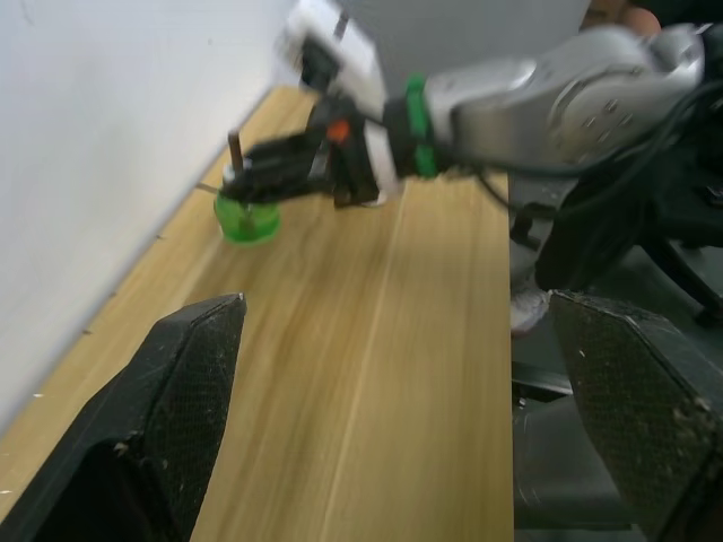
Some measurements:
The 3D distance between the surface at x=539, y=163 and the surface at x=404, y=226 comes to 14.8cm.
In this image, the depth of the surface at x=321, y=433 is roughly 25.7cm.
Relative to the camera, the surface at x=539, y=163 sits at a depth of 25.1cm.
Comparing how far the surface at x=404, y=226 and the surface at x=170, y=465 are from the camera, the farther is the surface at x=404, y=226.
The distance from the surface at x=321, y=433 to the surface at x=504, y=385 is 12.1cm.
The surface at x=504, y=385 sits 28.7cm from the camera.
From where the picture was taken, the surface at x=278, y=491 is about 23.5cm away.
In this image, the depth of the surface at x=588, y=121 is roughly 22.9cm.
